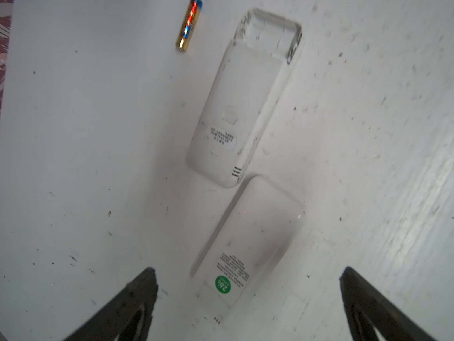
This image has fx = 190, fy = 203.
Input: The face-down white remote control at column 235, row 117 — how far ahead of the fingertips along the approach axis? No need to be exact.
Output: 4 in.
